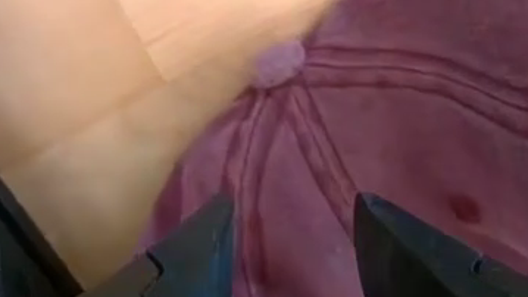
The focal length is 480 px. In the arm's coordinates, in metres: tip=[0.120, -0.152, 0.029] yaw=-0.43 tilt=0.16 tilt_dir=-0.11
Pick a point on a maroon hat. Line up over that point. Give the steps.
Maroon hat: pixel (484, 80)
Going straight down, the gripper lands at: (258, 168)
Error right in the picture ≈ 0.059 m
Error up in the picture ≈ 0.026 m
Picture right, in the arm's axes = (cos(yaw), sin(yaw)) = (cos(-0.43), sin(-0.43)) = (0.909, -0.417)
Picture up, in the arm's axes = (-sin(yaw), cos(yaw)) = (0.417, 0.909)
Move = error right × picture right + error up × picture up = 0.059 × (0.909, -0.417) + 0.026 × (0.417, 0.909) = (0.064, -0.001) m
New position = tip + move = (0.120, -0.152) + (0.064, -0.001) = (0.184, -0.153) m
Length of the move = √(0.064² + (-0.001)²) = 0.064 m
Lined up already (within 0.02 m)? 0.064 ≥ 0.02, so no
